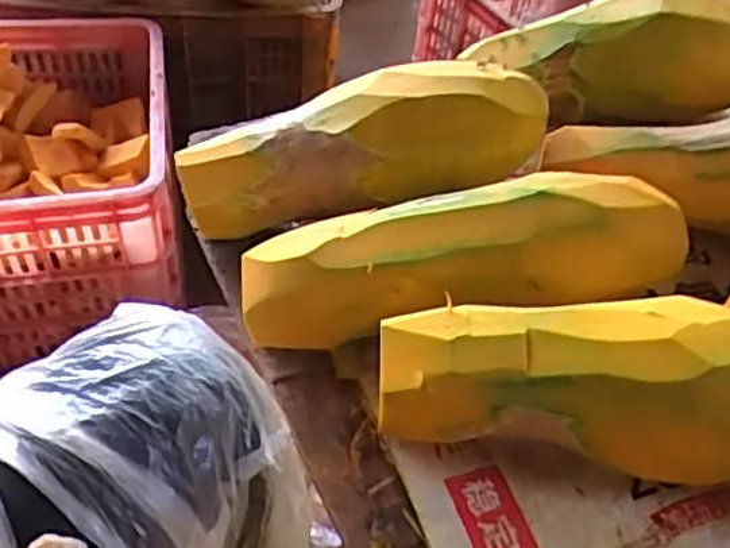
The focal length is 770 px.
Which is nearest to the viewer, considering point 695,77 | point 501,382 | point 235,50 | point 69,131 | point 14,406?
point 14,406

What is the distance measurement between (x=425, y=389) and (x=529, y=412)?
6.4 cm

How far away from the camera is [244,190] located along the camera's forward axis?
0.585 metres

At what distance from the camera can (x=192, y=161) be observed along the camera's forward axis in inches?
23.49

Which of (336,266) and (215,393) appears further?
(336,266)

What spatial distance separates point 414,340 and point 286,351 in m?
0.119

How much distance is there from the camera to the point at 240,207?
59.0 centimetres

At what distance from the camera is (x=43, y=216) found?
0.782 metres

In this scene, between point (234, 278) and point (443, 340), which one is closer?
point (443, 340)

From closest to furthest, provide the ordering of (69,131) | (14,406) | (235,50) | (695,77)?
1. (14,406)
2. (695,77)
3. (69,131)
4. (235,50)

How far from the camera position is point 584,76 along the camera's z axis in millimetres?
692

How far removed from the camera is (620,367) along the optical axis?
0.449 m

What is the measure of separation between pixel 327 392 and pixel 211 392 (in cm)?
19.8

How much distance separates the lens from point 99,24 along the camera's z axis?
988 millimetres

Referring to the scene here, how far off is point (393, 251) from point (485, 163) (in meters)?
0.132

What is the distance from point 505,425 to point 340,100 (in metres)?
0.278

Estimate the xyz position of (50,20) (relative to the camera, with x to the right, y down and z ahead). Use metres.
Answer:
(-0.397, -0.319, 0.978)

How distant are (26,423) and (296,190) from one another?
0.290m

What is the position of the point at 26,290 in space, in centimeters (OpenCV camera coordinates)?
(-37.7, 1.9, 86.3)

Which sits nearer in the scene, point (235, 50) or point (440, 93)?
point (440, 93)

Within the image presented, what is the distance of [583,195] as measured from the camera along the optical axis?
0.525 m

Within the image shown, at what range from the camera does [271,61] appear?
1.069m

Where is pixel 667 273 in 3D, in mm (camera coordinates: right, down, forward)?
(215, 0, 552)
